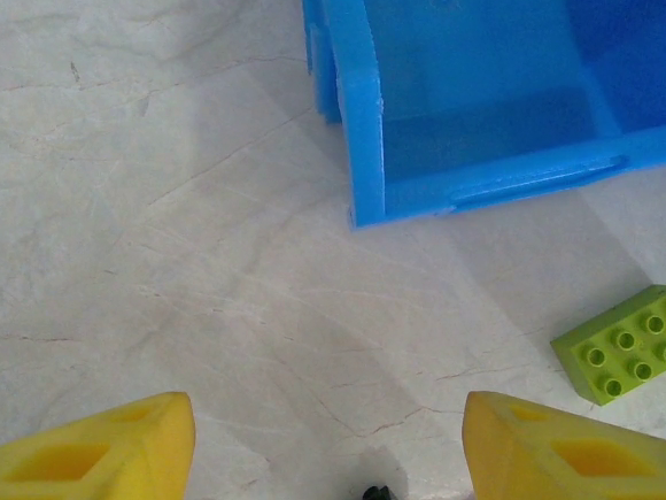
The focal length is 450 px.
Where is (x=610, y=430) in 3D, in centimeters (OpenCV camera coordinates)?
(4.4, 2.9, 7.2)

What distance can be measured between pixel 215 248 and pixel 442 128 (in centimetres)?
13.3

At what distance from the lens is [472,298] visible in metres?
0.233

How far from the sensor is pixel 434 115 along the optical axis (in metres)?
0.235

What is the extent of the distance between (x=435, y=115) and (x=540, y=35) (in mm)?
72

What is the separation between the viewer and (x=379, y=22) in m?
0.237

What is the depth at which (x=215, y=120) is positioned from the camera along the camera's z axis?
235mm

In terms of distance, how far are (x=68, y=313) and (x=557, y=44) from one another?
29.2cm

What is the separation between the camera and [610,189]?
238 mm

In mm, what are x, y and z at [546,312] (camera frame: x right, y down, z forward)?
(110, 32, 234)

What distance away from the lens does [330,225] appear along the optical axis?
9.20 inches

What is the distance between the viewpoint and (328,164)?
23.5 cm

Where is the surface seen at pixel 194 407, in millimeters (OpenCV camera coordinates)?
(-70, 80, 227)

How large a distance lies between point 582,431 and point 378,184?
105 mm

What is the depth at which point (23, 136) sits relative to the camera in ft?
0.760

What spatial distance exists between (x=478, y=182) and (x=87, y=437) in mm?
157

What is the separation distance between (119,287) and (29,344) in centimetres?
5.4

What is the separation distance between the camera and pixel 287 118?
0.236 metres
